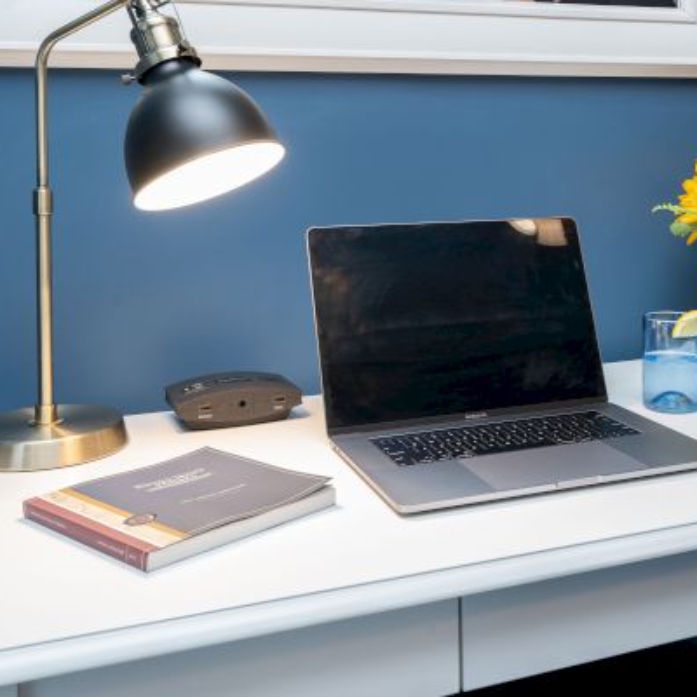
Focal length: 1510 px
1. How far into the scene is the drinking glass at pixel (671, 366), counting from the camera? Give it in meters.
Roughly 1.66 m.
2. Depth estimate for the laptop keyboard at pixel (500, 436), please. Give it in meters.
Maybe 1.54 m.
3. At what distance from the camera does the book with red cover at pixel (180, 507) appear? Give it in meters.
1.33 m or so.
4. I'm trying to figure out if the laptop at pixel (471, 365) or point (178, 61) is closer to the camera. Which?
point (178, 61)
